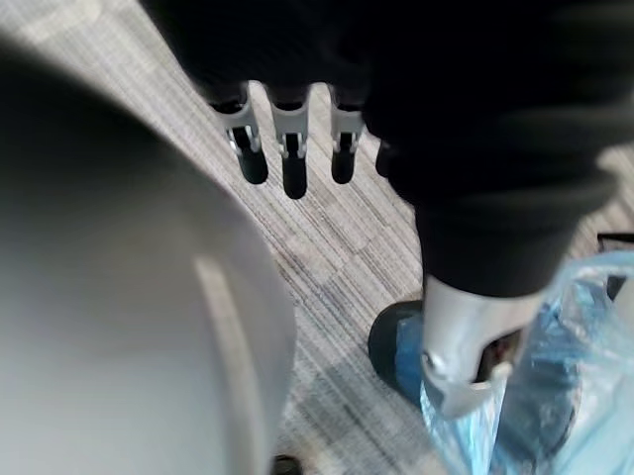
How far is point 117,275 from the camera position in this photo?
140 millimetres

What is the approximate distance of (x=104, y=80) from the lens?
0.515 metres

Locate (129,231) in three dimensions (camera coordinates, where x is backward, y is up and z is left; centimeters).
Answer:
(-15.2, 0.8, 10.0)

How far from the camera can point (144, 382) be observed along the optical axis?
0.463ft

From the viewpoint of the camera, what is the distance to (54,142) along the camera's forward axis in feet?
0.443

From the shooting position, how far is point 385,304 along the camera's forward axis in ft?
1.942

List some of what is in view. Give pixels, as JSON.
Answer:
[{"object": "blue bag", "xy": [555, 397]}]

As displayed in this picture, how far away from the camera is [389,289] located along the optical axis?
0.599 metres

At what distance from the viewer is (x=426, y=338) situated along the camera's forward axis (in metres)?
0.076

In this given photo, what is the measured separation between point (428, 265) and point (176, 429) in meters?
0.161

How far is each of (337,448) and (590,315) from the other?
434 millimetres

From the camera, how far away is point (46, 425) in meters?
0.106

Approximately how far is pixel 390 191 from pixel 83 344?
23.09 inches

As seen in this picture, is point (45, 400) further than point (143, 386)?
No

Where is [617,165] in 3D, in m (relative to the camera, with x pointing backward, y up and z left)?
(-0.855, 0.230, -0.832)

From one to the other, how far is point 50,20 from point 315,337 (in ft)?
2.372

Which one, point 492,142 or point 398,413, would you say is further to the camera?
point 398,413

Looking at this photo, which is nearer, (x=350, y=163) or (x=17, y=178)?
(x=17, y=178)
